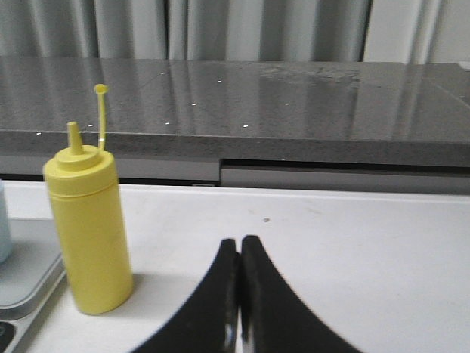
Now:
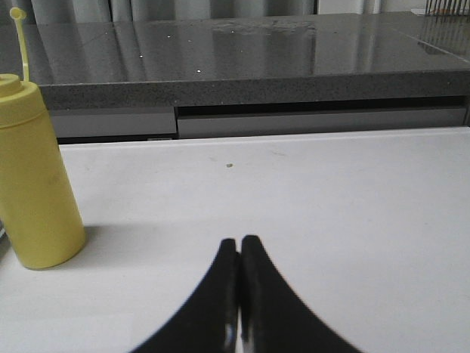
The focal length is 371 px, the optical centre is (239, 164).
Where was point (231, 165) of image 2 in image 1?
[268, 219]
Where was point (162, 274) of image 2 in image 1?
hidden
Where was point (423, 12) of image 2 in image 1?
out of view
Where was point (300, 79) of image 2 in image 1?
[340, 142]
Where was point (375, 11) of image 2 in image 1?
[421, 61]
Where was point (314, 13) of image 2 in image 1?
[360, 59]
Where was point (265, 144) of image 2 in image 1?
[302, 200]
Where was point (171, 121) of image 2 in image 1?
[215, 169]
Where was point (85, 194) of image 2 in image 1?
[134, 238]
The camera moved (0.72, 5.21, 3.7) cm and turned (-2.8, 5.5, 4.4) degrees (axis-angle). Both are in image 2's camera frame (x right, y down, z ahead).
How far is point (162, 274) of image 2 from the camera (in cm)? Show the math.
Same point in image 1: hidden, so can't triangulate
Depth: about 34.1 cm
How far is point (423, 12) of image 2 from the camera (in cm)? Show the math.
Same point in image 1: out of view, so can't triangulate
Depth: about 103.1 cm
